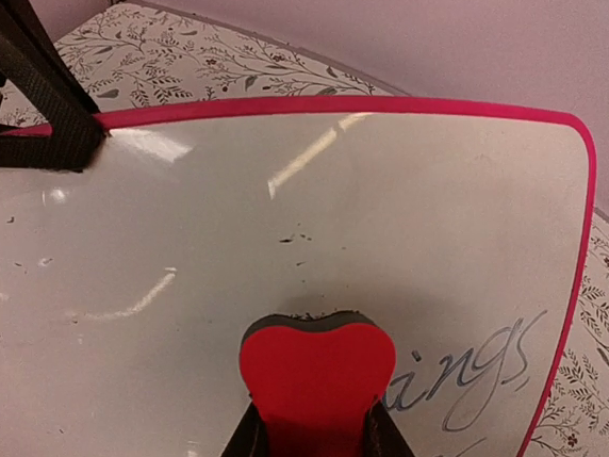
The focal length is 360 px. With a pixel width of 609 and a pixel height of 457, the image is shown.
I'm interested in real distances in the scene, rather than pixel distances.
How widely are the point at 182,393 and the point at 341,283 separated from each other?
7.7cm

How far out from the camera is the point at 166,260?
115 mm

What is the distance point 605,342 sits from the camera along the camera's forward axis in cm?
31.3

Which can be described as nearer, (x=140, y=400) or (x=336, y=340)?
(x=336, y=340)

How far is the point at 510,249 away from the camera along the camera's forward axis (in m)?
0.139

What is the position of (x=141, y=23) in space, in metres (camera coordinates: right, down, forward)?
(-0.269, -0.334, 0.490)

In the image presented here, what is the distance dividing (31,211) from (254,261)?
0.269 ft

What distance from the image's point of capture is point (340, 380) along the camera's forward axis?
0.081 metres

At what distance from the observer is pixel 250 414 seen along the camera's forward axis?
81mm

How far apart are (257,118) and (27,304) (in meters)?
0.111

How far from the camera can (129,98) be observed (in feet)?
1.312

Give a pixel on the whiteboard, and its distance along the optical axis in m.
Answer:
(235, 250), 0.118 m

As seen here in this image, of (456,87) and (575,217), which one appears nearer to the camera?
(575,217)

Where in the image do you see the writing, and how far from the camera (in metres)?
[470,373], 0.153 metres

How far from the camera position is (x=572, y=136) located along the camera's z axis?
0.130 m

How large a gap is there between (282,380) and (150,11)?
0.651m

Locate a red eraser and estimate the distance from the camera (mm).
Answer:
(315, 384), 80 mm

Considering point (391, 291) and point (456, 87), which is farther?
point (456, 87)

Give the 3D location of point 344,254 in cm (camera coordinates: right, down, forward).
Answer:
(1.4, 0.9, 12.5)

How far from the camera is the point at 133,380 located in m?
0.124
